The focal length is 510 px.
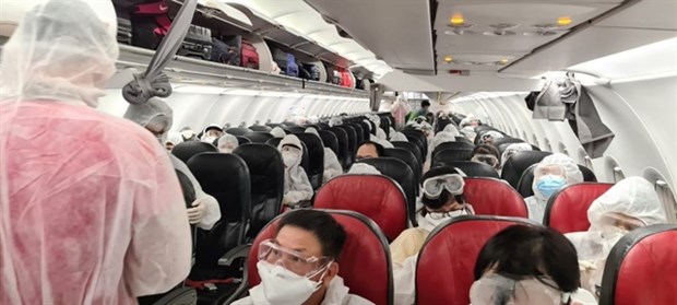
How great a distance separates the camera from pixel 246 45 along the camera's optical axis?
6250 mm

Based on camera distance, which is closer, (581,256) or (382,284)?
(382,284)

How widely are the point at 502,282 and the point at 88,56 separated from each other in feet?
5.27

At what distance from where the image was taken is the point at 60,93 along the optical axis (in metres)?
1.55

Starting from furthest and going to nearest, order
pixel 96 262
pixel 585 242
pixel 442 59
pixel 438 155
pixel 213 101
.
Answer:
pixel 213 101 → pixel 438 155 → pixel 442 59 → pixel 585 242 → pixel 96 262

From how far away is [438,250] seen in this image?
2393 mm

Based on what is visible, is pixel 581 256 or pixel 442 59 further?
pixel 442 59

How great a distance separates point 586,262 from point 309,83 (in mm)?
6293

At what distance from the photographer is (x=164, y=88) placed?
10.4 ft

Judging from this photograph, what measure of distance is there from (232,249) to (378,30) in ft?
6.22

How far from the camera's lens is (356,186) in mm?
3697

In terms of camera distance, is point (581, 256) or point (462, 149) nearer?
point (581, 256)

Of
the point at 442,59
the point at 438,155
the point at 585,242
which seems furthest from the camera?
the point at 438,155

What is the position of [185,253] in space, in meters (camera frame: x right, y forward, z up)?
(-0.52, 1.72, -0.34)

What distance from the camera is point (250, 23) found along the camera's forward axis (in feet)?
18.1

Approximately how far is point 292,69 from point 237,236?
4.48 m

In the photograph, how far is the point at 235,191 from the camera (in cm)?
405

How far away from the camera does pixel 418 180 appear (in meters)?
6.22

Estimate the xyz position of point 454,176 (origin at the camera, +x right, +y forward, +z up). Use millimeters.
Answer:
(804, 3512, -166)

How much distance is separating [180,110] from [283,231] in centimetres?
831

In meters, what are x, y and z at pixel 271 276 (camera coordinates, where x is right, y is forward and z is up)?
(-0.29, 2.17, -0.53)

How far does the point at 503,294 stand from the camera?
1.83 metres

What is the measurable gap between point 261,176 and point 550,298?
363 cm
